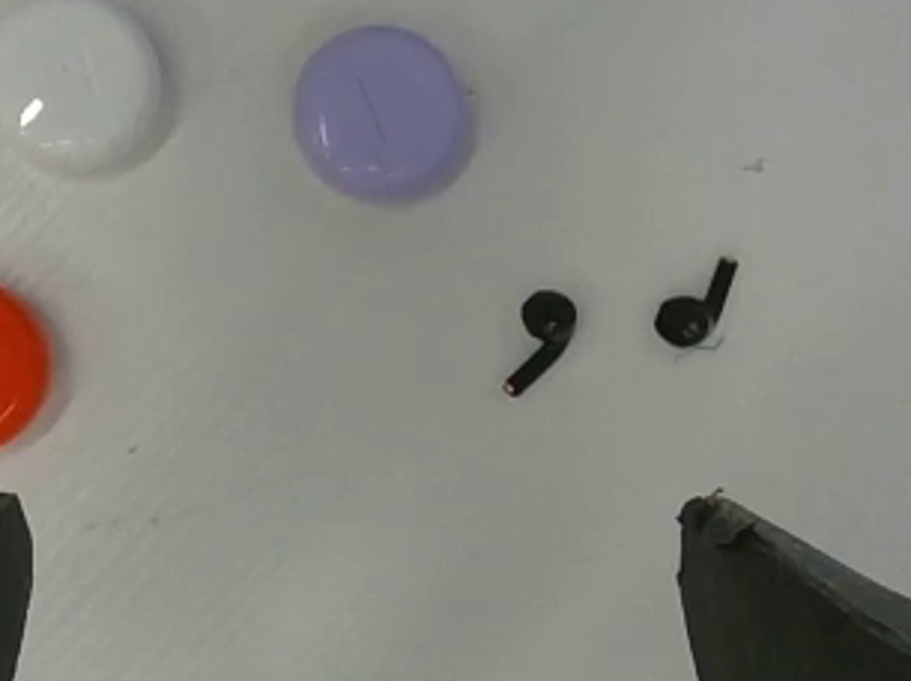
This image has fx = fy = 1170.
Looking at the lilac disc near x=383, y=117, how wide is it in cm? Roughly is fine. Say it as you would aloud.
Five centimetres

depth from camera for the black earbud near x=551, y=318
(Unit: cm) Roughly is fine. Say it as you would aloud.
Thirty-four centimetres

